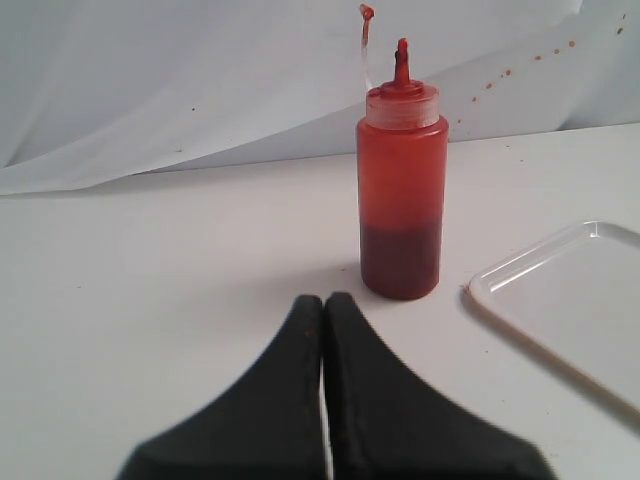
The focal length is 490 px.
Input: Find the true width of the bottle. In inches, please. Digits only.
Output: 2.6
Input: Whats the length of the bottle
In inches, please. Digits only.
Output: 7.9
Input: Estimate the real-world distance between the tray at pixel column 500, row 282 and the bottle at pixel column 402, row 190. In inches, please. Digits only.
Output: 5.1
